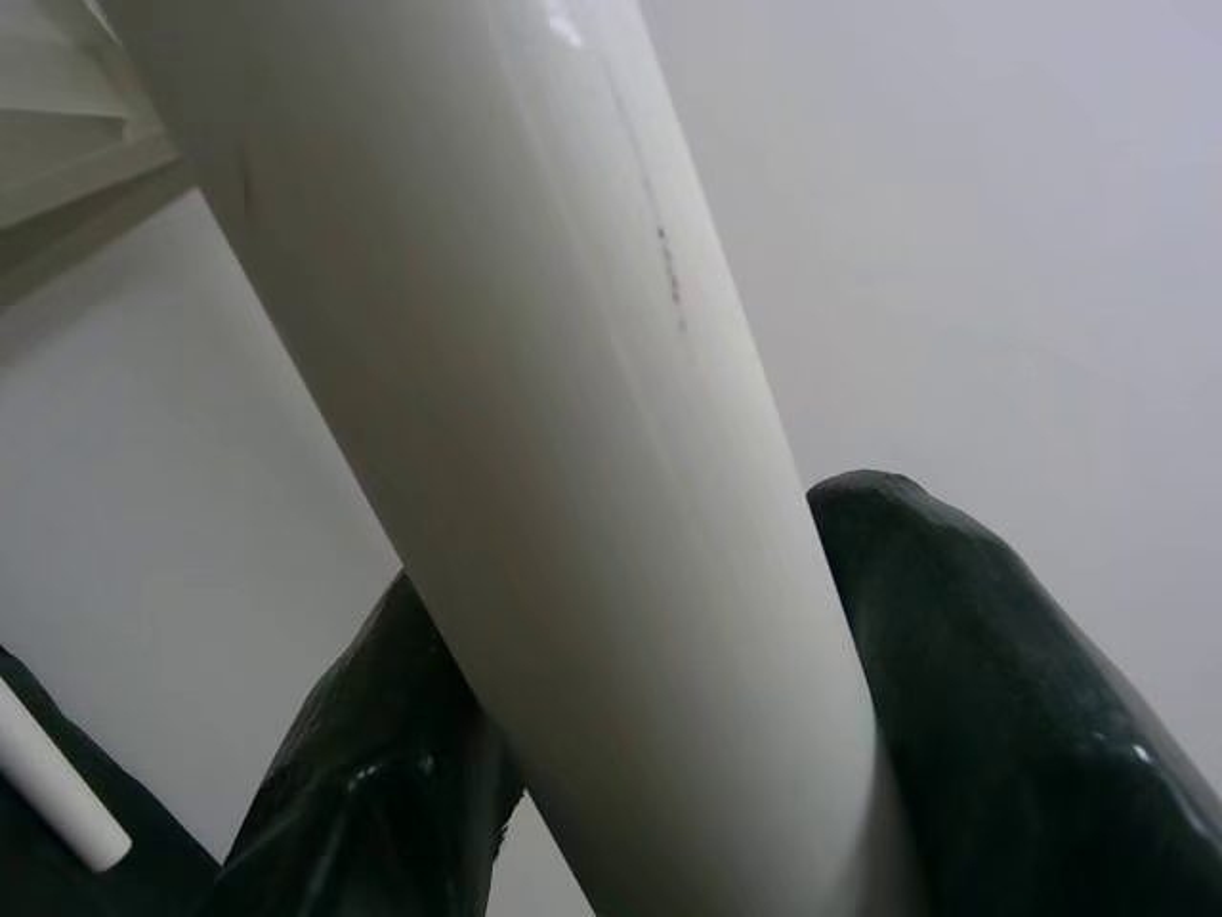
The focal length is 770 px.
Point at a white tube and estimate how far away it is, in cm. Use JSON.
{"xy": [499, 132], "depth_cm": 5.8}
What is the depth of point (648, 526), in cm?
5.5
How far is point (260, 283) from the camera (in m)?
0.07
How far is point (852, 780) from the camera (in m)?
0.06
